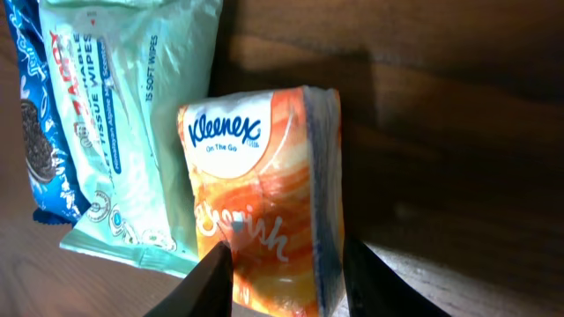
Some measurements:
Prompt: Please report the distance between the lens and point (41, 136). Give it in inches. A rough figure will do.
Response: Roughly 6 inches from the viewpoint.

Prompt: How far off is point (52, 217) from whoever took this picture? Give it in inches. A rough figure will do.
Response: Maybe 7 inches.

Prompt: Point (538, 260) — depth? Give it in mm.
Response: I'd say 77 millimetres.

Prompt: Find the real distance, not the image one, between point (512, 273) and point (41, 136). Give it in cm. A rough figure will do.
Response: Around 21 centimetres, point to point.

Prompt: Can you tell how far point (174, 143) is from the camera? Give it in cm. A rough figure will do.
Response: Depth: 10 centimetres.

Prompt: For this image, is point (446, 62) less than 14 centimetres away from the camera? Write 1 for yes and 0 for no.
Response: 1

